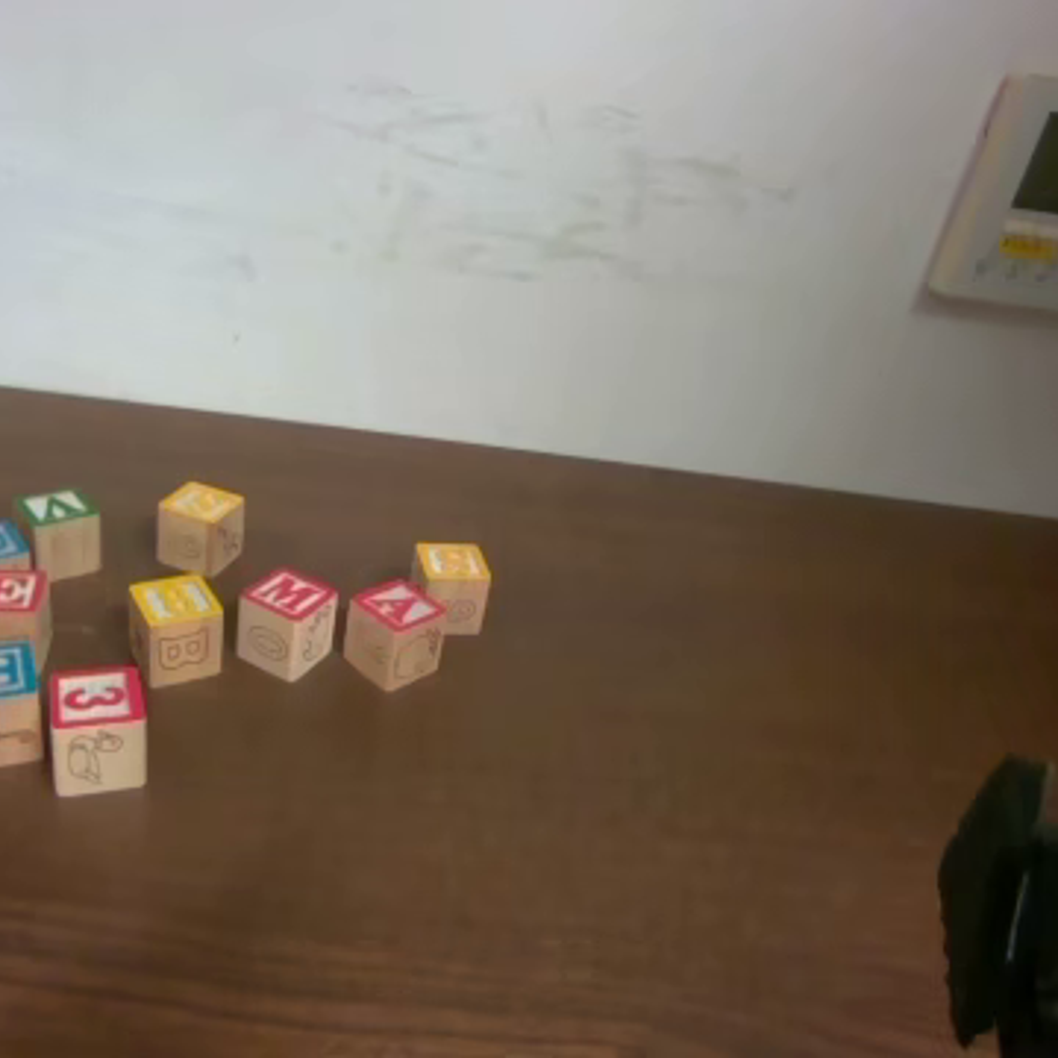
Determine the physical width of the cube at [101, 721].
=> Looks like 1.2 inches.
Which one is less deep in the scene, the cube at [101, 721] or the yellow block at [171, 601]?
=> The cube is the nearer one.
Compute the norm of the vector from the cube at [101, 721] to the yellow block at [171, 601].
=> Best guess: 2.9 inches.
